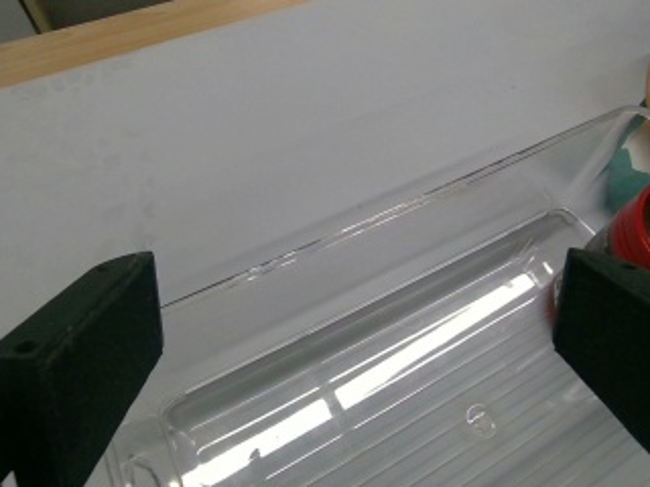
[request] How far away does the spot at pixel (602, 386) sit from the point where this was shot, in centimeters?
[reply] about 8.4 cm
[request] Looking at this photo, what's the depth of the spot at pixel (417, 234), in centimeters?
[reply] about 25.7 cm
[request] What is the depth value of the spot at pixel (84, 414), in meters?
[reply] about 0.066 m
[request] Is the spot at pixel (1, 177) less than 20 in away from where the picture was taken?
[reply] yes
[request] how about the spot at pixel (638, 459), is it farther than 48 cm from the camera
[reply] no
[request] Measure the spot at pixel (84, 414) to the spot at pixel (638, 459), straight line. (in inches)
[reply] about 8.9 in
